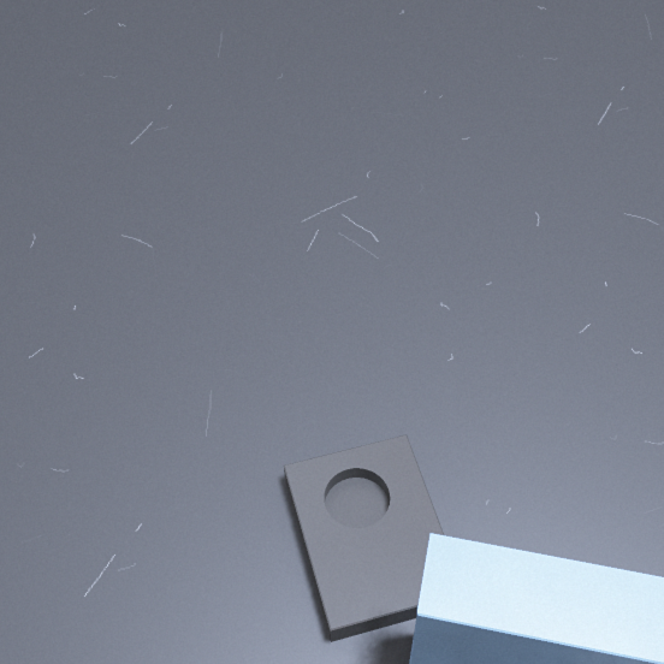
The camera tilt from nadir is 36°.
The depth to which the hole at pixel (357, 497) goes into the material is 0.8 cm.
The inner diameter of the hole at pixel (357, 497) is 2.5 cm.
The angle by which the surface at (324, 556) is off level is 0°.
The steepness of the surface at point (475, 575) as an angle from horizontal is 0°.
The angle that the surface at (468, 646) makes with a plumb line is 0°.
